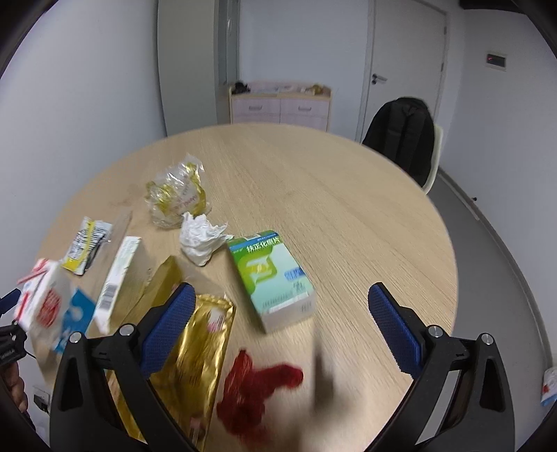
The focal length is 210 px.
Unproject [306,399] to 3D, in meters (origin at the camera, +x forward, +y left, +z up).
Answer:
(0.130, -0.018, -0.138)

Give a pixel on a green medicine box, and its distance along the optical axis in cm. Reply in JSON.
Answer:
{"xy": [272, 278], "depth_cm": 16.7}

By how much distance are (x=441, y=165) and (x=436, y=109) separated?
76.3 cm

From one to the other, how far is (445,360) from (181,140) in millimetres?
708

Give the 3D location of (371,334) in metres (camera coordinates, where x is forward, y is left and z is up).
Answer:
(0.172, -0.083, -0.101)

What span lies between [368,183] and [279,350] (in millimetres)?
329

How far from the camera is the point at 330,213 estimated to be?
0.307 m

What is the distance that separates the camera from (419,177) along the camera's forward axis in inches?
35.01

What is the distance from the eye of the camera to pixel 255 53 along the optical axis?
59.36 inches

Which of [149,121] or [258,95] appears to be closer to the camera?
[149,121]

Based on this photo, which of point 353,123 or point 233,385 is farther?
point 353,123

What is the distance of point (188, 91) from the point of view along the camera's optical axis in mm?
1043

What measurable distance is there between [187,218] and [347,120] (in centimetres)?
221.0

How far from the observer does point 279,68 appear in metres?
1.623

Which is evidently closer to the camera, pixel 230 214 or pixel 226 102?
pixel 230 214

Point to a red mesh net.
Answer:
(258, 393)

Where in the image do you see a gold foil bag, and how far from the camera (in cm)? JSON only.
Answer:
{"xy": [195, 358], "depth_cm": 14.5}

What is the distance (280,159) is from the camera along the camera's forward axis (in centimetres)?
44.0

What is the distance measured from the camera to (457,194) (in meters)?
1.839

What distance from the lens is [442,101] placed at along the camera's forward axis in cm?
165.2
